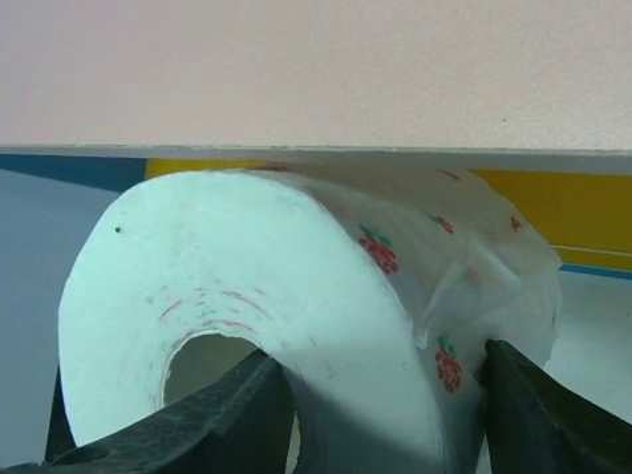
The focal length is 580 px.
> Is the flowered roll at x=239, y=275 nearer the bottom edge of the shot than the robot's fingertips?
No.
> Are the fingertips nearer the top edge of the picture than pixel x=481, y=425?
Yes.
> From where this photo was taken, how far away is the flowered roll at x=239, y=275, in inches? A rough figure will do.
5 inches.
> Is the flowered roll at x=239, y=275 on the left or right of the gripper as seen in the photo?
Left.
